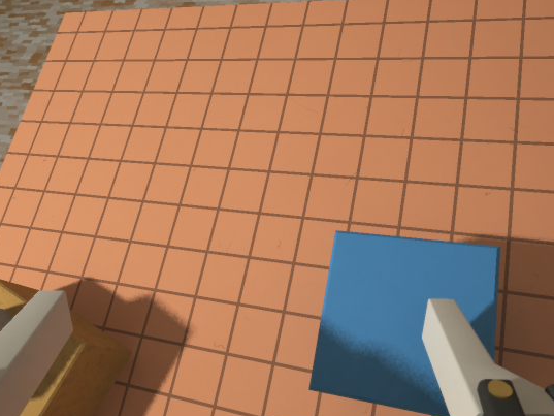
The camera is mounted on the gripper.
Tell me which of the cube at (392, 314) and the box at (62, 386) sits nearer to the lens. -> Going with the cube.
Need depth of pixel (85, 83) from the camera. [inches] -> It's roughly 12 in from the lens.
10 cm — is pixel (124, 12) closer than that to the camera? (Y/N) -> N
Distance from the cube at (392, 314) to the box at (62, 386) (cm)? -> It's about 13 cm.
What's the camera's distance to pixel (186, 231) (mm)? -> 241 mm or so.
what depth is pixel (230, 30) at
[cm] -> I'd estimate 28 cm.
